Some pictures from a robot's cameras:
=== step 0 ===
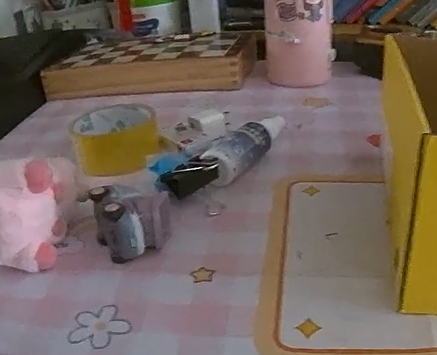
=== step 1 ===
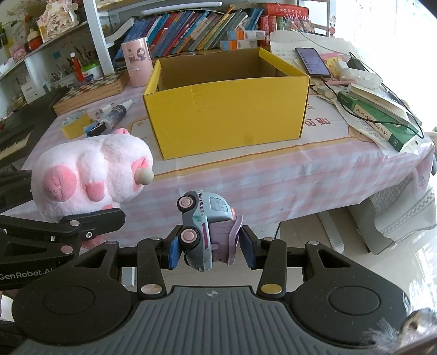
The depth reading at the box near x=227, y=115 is 282 millimeters.
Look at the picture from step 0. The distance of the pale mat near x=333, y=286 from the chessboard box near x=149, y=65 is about 445 millimeters.
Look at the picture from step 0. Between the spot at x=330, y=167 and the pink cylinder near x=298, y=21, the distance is 245 millimeters.
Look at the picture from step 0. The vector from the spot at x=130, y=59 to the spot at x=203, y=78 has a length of 110 millimeters.
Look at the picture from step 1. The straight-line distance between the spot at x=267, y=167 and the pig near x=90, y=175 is 248 millimeters.
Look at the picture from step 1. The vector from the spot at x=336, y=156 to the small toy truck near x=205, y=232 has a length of 294 millimeters.
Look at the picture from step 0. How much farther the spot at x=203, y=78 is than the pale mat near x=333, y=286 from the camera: 343 millimeters.
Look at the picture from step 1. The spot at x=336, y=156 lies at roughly 302 millimeters from the camera.
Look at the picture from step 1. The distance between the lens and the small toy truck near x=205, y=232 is 122 millimeters.
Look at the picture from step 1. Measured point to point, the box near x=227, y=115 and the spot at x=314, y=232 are 962 millimeters apart.
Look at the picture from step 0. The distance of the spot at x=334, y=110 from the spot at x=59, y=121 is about 342 millimeters.
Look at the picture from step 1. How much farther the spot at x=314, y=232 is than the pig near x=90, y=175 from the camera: 870 millimeters.
